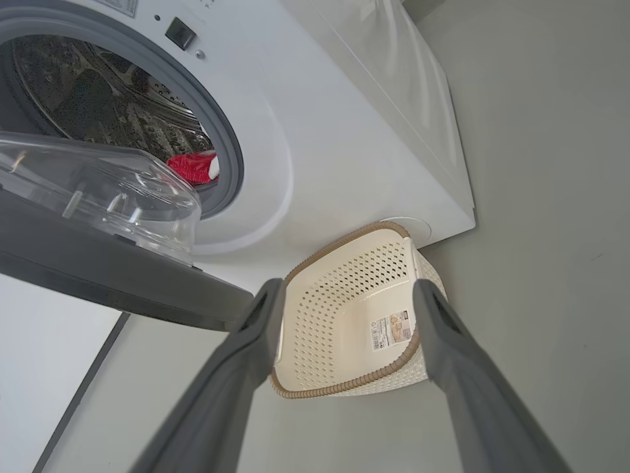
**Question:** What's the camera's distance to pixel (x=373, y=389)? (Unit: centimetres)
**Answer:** I'd say 45.0 cm.

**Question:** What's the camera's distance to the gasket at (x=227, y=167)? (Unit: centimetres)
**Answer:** I'd say 47.0 cm.

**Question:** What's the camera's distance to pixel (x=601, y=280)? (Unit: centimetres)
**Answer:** I'd say 37.5 cm.

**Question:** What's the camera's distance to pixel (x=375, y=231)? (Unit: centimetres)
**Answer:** I'd say 51.4 cm.

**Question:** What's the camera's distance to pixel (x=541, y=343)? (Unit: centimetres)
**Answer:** I'd say 39.0 cm.

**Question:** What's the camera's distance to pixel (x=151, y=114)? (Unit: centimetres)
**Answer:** I'd say 82.5 cm.

